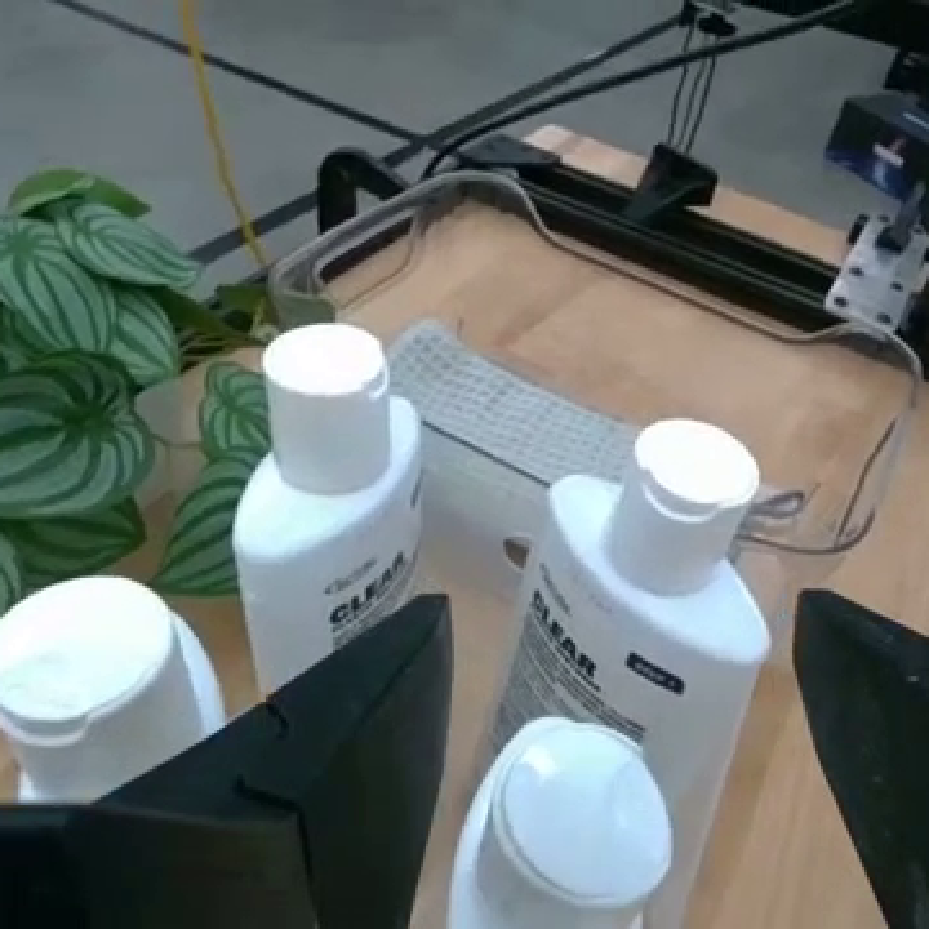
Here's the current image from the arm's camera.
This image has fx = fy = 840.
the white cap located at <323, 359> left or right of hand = left
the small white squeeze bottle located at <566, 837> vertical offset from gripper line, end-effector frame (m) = down by 0.03
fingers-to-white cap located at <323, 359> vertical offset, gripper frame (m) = up by 0.02
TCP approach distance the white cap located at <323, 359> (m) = 0.08
